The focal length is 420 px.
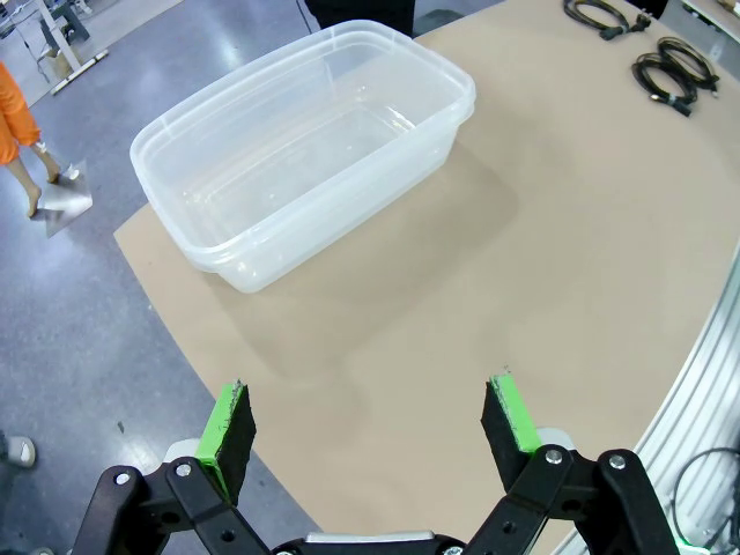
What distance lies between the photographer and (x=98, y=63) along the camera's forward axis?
220.2cm

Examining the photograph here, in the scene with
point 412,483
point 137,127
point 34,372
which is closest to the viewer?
point 412,483

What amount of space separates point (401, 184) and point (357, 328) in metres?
0.163

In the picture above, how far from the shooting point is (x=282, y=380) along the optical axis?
384 mm

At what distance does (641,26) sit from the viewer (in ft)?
2.136

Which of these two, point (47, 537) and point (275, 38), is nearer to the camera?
point (47, 537)

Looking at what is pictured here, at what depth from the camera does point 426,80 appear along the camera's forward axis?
1.424 ft

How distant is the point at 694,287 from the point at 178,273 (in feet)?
2.031

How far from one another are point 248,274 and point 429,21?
150.1cm

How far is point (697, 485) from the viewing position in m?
0.432

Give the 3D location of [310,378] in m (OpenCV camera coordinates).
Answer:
(-0.055, 0.087, 0.385)

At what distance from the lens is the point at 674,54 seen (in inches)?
24.97

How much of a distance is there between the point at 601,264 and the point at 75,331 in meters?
1.742

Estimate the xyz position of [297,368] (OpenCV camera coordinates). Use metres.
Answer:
(-0.067, 0.079, 0.389)

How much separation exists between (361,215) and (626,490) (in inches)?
15.23

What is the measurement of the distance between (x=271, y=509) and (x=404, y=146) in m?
1.121

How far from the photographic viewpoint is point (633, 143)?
0.508 metres

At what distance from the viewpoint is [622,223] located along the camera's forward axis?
449mm

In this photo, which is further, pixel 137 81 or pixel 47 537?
pixel 137 81

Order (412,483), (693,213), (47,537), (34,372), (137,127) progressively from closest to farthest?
(412,483)
(693,213)
(47,537)
(34,372)
(137,127)

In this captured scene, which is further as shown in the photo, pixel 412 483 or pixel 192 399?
pixel 192 399

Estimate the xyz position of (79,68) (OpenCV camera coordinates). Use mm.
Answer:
(-2029, -1519, 2147)

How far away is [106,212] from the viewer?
162.6cm
